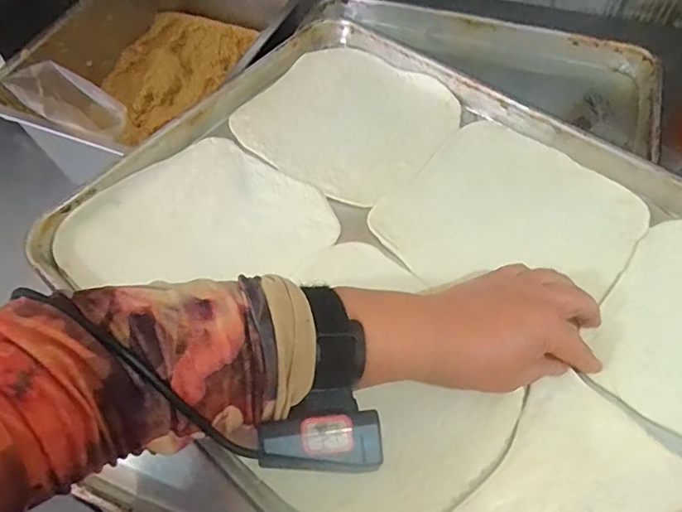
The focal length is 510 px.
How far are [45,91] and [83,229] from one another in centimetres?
15.4

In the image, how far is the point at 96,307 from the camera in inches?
10.24

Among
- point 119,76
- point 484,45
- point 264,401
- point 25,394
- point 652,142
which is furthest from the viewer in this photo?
point 119,76

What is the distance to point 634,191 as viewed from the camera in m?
0.451

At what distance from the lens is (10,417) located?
21.1cm

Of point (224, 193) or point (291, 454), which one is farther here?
point (224, 193)

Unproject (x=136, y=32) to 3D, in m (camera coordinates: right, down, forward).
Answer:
(-0.285, -0.310, 0.713)

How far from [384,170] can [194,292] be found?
25.5cm

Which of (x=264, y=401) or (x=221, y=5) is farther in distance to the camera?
(x=221, y=5)

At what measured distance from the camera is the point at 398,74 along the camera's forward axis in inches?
21.48

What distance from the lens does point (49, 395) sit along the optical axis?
22.7cm

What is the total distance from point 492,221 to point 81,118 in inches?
15.89

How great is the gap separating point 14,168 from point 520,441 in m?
0.769

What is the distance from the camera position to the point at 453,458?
1.126ft

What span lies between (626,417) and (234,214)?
350mm

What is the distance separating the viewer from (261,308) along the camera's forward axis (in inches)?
11.12

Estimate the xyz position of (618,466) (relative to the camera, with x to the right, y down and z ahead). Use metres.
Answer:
(0.182, 0.138, 0.336)

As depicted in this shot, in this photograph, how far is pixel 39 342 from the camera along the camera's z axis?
0.233 m

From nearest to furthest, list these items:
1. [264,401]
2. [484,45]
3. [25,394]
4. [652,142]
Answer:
1. [25,394]
2. [264,401]
3. [652,142]
4. [484,45]

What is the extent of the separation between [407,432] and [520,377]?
8.4 cm

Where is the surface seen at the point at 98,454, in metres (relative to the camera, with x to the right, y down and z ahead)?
(-0.124, 0.102, 0.263)

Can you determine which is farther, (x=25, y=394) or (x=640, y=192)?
(x=640, y=192)

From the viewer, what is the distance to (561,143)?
47.7cm
